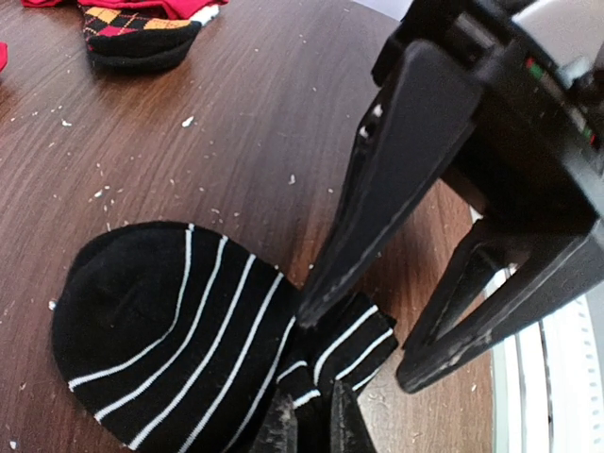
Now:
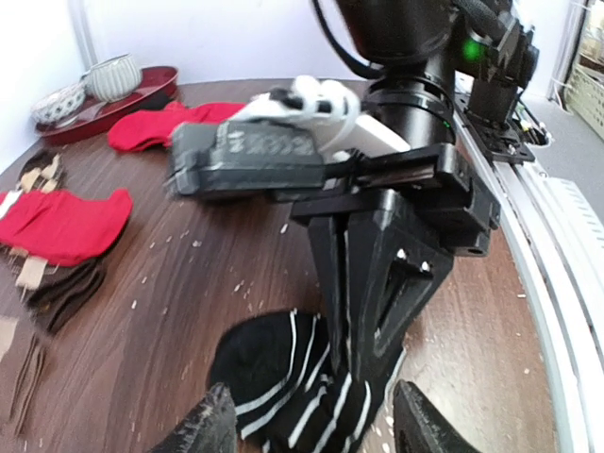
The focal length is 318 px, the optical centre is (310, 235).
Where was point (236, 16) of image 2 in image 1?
out of view
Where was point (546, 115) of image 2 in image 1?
hidden
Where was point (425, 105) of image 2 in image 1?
out of view
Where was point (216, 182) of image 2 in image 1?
moved
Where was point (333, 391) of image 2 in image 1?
moved
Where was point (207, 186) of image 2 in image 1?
moved
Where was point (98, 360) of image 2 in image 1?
out of view
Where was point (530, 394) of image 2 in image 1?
[469, 419]
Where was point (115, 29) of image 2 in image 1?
out of view
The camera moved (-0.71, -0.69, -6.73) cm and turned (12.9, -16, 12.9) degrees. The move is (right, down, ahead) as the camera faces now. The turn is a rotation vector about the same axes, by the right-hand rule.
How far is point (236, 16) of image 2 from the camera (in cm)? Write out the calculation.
Match in image 1: out of view, so can't triangulate
Estimated depth ≈ 48.5 cm
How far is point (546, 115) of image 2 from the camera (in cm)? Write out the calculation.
Match in image 1: hidden, so can't triangulate
Estimated depth ≈ 41.9 cm
